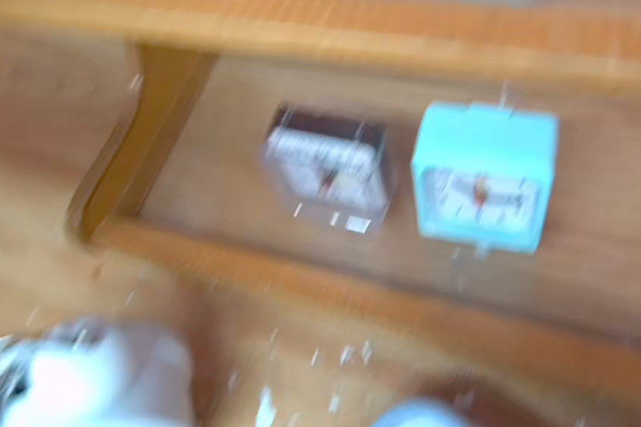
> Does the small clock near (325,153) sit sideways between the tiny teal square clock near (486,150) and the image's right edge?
no
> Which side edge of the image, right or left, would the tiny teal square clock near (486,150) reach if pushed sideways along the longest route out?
left
